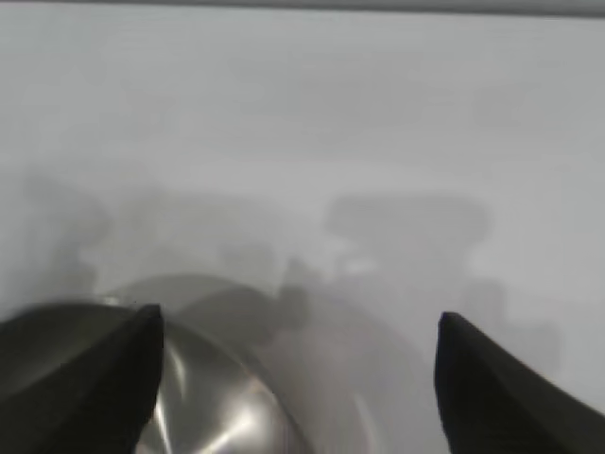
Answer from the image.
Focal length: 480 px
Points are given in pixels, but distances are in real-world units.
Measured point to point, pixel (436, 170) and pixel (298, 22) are fifteen centimetres apart.
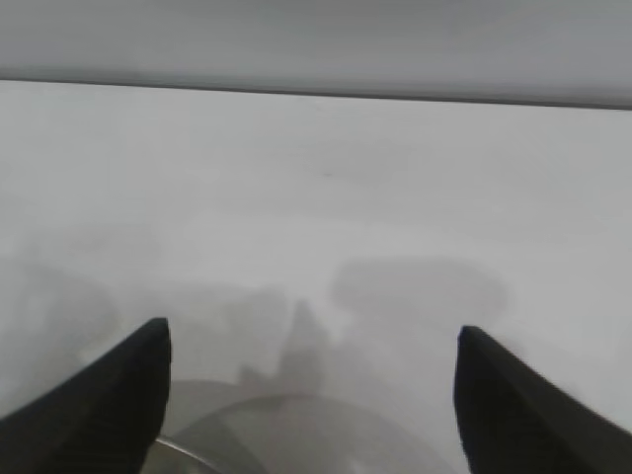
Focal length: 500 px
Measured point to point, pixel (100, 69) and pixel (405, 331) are thirty-three centimetres apart.
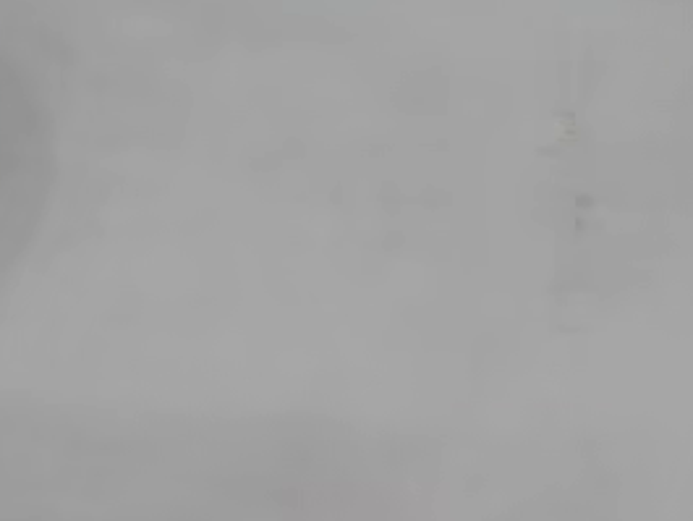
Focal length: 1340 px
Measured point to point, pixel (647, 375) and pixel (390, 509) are nine centimetres apart.
